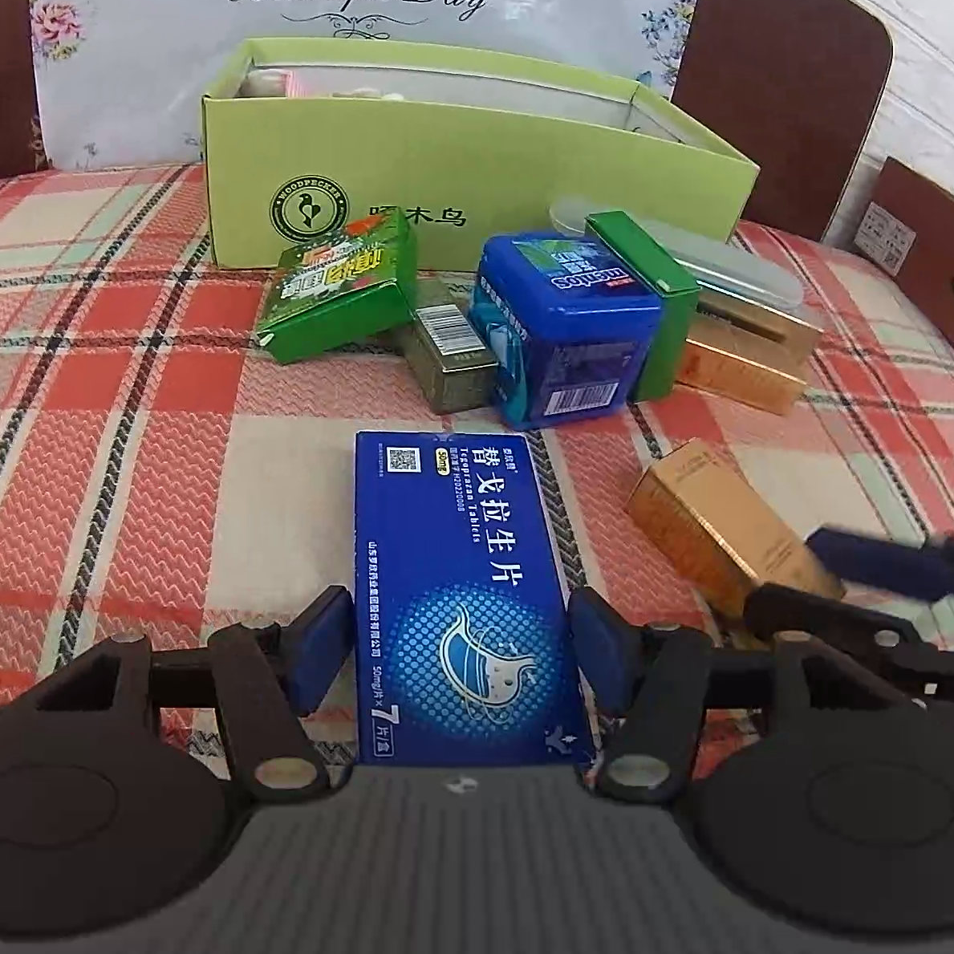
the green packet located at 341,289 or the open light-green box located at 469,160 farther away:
open light-green box
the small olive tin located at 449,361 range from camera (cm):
21.0
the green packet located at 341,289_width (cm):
6.6
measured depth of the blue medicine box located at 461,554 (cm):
15.1
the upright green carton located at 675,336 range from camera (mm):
226
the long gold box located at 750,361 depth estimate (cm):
25.6
